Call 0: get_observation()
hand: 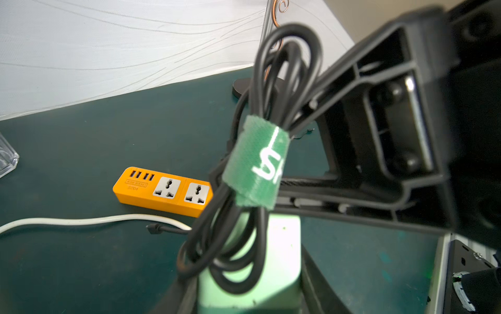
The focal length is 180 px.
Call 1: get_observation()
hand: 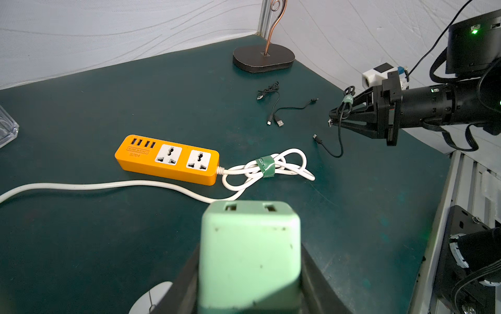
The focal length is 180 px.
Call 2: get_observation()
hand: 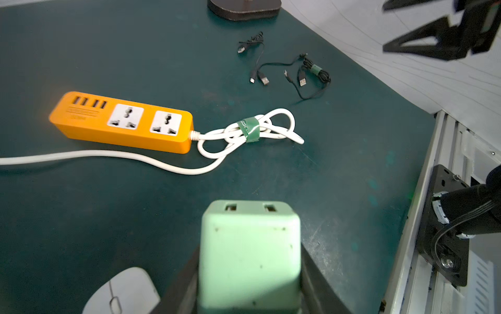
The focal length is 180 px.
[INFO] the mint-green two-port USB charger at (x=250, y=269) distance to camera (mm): 70
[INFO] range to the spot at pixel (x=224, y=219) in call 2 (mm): 71
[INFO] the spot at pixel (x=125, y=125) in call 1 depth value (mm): 340
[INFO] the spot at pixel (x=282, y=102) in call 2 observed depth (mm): 340
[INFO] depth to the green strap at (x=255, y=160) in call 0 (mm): 64
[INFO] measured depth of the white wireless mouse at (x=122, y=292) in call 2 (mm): 158
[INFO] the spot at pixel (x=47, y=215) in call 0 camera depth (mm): 255
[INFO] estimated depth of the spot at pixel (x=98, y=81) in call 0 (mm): 409
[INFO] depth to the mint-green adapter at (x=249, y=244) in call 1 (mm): 71
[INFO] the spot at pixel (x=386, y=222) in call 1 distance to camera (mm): 311
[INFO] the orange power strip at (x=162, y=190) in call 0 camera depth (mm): 273
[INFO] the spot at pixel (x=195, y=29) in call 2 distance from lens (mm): 381
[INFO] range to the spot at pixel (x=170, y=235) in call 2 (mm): 202
